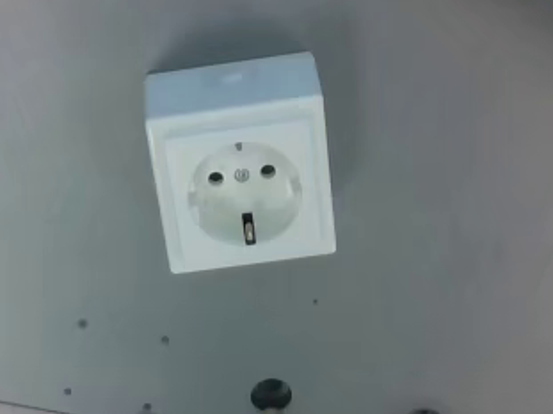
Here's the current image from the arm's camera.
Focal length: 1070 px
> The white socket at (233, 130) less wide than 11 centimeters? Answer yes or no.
yes
